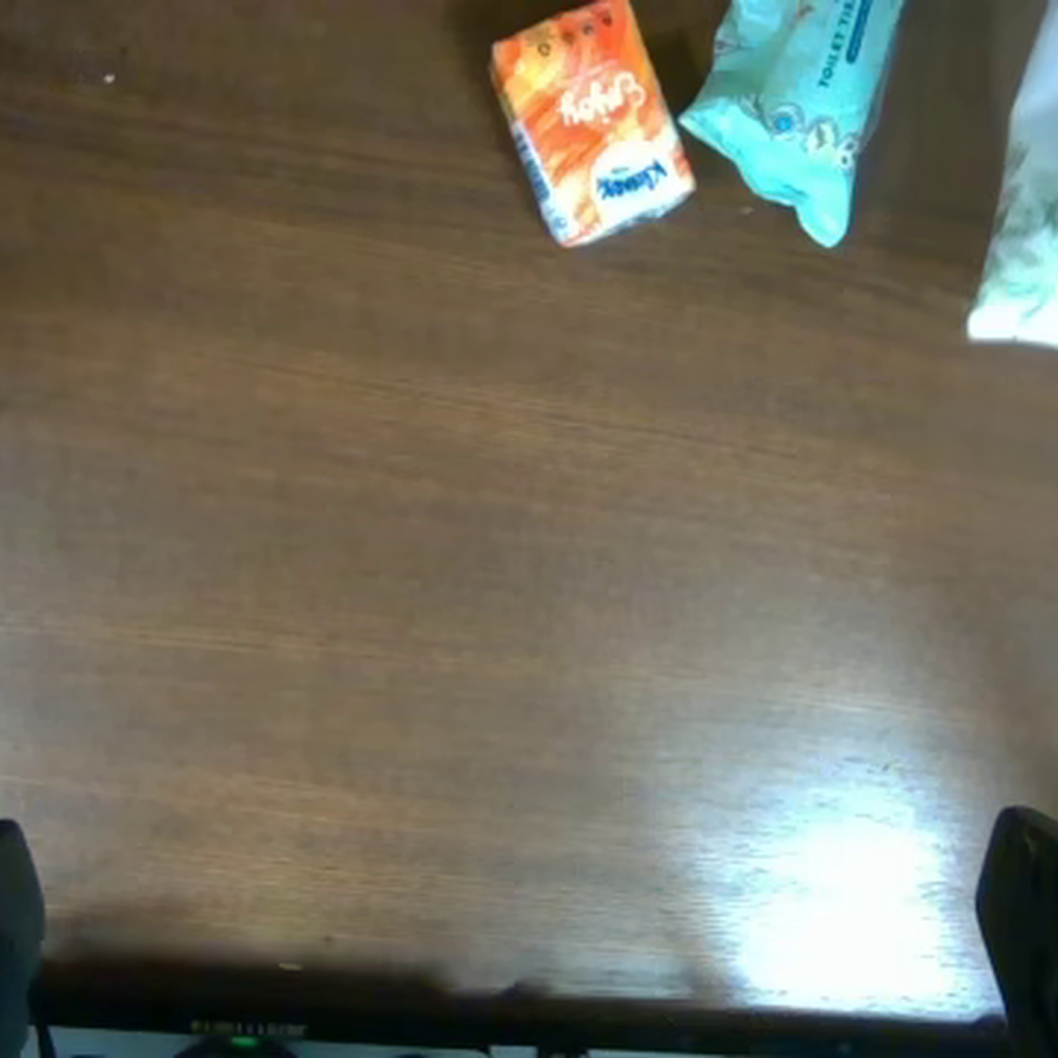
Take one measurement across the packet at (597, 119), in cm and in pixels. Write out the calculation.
Actual size ~ 5.5 cm
Edge pixels: (517, 149), (661, 96)
Apparent size = sqrt((661 - 517)**2 + (149 - 96)**2) = 153 px
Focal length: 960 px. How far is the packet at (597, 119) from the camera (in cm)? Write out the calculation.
Depth = focal length * actual size / apparent size = 960 * 5.5 / 153 = 34.5 cm
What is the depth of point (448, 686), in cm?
39.0
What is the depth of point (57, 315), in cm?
34.9
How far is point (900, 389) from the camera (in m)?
0.404
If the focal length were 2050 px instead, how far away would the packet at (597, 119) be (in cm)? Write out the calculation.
Depth = focal length * actual size / apparent size = 2050 * 5.5 / 153 = 73.7 cm
